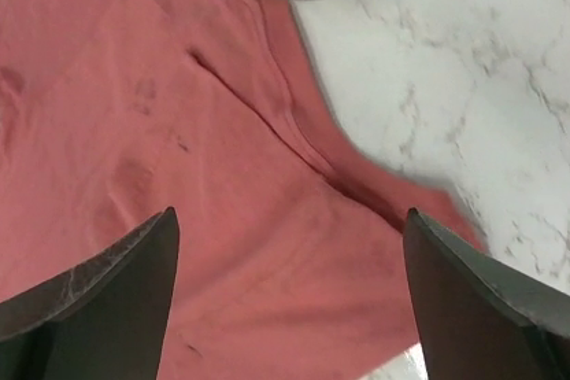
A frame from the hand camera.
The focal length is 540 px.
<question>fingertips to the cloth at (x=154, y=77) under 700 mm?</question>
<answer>Yes.</answer>
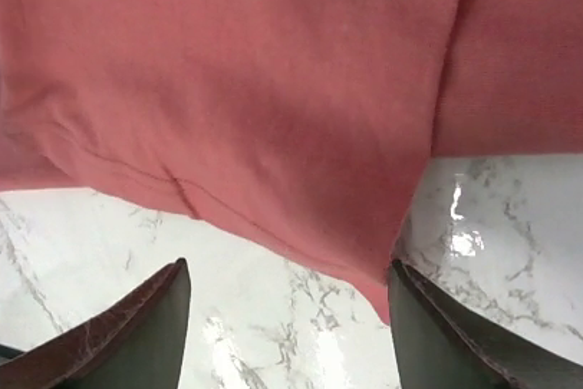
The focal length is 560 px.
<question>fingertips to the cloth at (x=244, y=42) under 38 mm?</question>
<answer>No.</answer>
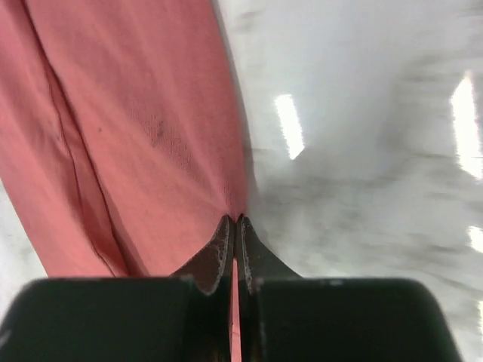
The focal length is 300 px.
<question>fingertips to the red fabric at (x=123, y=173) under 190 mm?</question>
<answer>Yes.</answer>
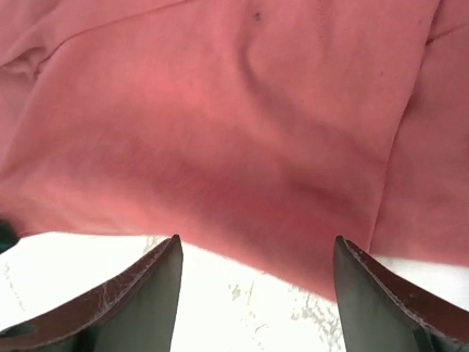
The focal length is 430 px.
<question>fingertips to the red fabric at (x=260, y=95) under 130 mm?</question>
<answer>Yes.</answer>
